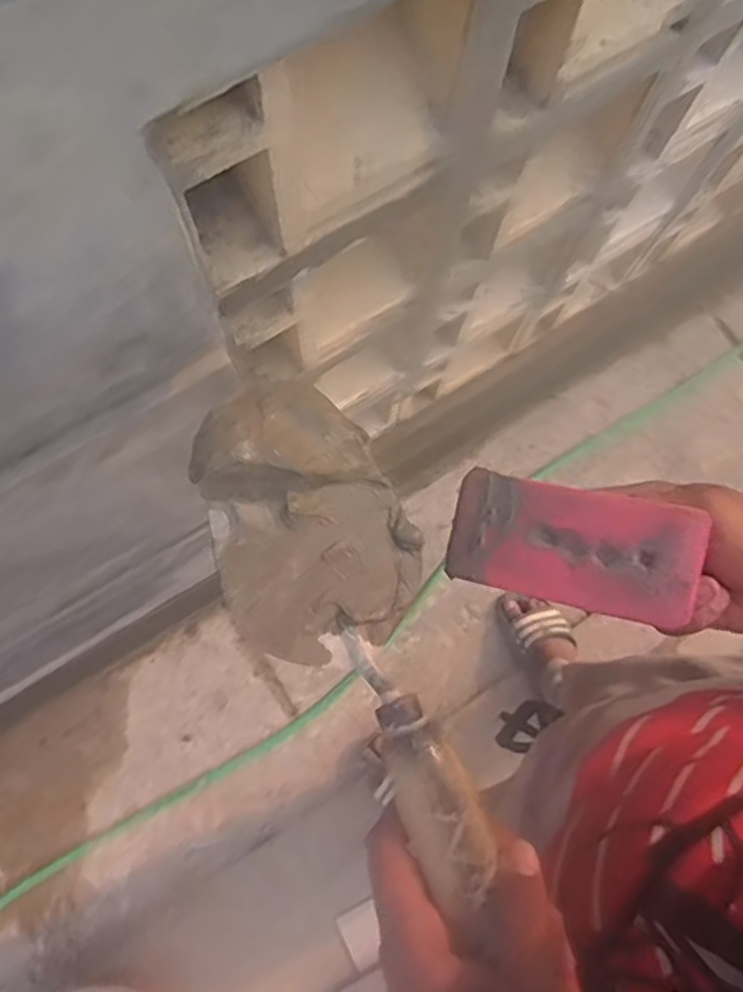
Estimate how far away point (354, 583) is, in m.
0.313
